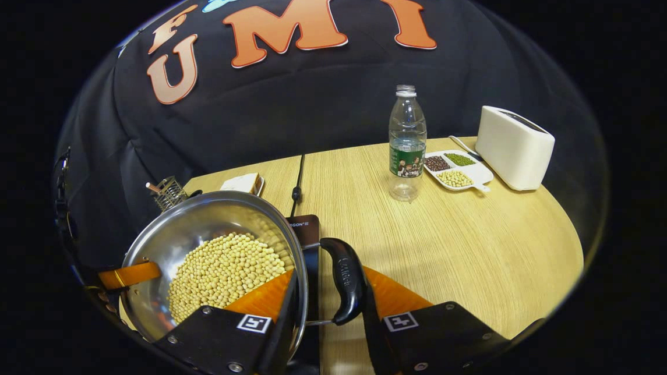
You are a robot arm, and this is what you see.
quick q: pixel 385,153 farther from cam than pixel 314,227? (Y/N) Y
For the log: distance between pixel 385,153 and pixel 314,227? 34.9 centimetres
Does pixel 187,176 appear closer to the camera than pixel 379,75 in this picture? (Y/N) N
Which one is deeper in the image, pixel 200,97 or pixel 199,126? pixel 199,126
